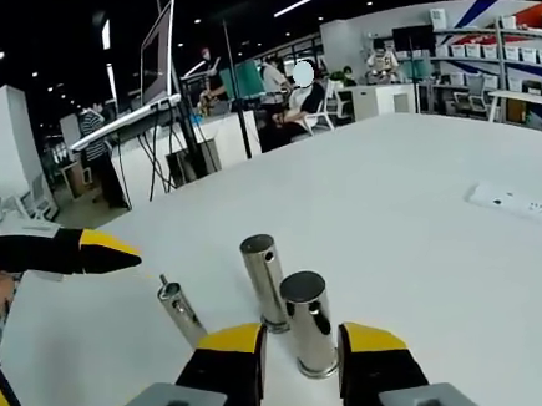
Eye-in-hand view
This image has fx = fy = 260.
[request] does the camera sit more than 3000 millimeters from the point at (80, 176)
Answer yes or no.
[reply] yes
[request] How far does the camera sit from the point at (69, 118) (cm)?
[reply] It's about 360.4 centimeters away.
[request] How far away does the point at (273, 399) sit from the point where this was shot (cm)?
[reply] It's about 11.5 centimeters away.
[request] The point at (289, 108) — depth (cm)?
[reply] I'd say 245.8 centimeters.
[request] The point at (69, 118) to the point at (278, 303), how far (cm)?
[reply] approx 532.3 centimeters
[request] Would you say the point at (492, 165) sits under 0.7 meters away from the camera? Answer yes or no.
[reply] yes
